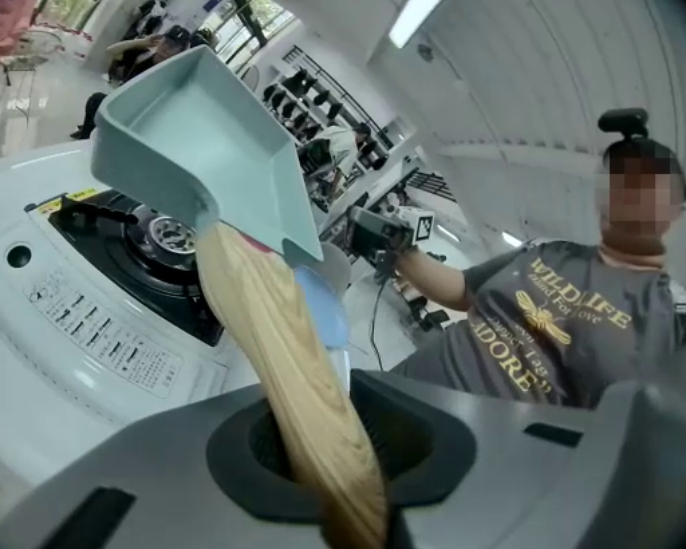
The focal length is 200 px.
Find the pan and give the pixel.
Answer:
(196,129)

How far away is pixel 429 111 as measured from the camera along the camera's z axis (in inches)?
106.36

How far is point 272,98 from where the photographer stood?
2.215m

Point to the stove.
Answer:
(82, 304)

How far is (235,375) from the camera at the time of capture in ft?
0.792

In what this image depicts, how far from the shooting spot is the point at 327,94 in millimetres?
2259

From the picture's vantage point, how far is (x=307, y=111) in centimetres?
235.7

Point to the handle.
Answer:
(292, 371)

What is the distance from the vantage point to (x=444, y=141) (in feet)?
10.272

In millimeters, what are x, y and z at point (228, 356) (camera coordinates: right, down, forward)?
(-164, 118, 252)

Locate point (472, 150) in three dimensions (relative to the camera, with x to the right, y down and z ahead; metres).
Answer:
(1.938, -1.858, 2.470)

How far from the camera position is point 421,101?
2592mm

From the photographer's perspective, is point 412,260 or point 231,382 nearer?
point 231,382

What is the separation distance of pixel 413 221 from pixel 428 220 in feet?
0.133

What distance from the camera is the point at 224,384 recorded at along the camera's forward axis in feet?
0.724

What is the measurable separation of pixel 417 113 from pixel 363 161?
143.7 cm

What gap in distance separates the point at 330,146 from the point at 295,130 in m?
1.243

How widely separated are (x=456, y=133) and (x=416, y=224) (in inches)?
139.60
